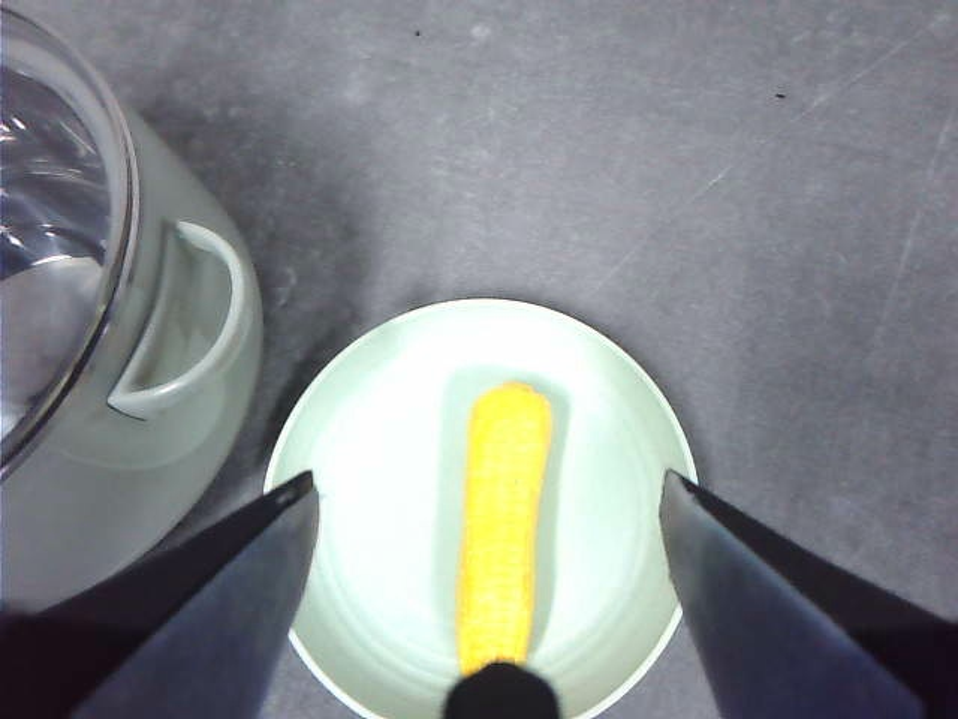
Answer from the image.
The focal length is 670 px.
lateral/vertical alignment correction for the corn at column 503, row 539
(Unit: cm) Right by 0.6 centimetres, then down by 10.4 centimetres.
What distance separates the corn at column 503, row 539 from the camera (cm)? About 28.7 centimetres.
